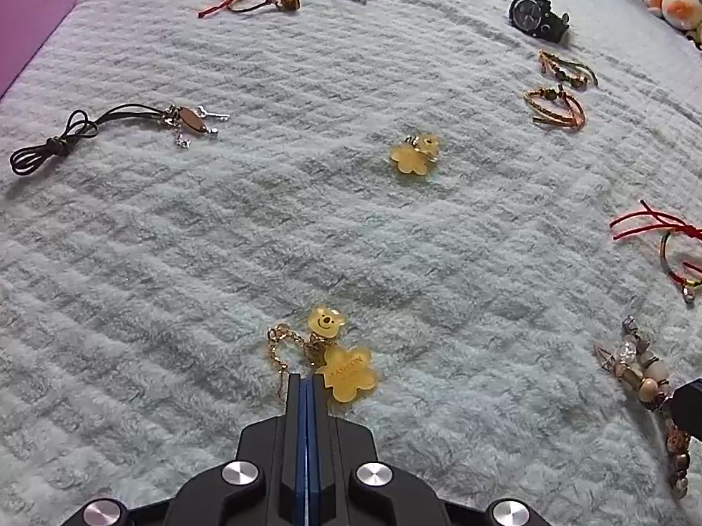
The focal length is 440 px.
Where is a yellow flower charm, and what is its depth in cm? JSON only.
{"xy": [346, 371], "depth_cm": 14.6}
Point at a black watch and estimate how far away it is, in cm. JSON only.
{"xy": [533, 15], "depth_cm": 36.1}
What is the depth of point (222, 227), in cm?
17.9
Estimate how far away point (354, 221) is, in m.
0.186
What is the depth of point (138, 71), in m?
0.258
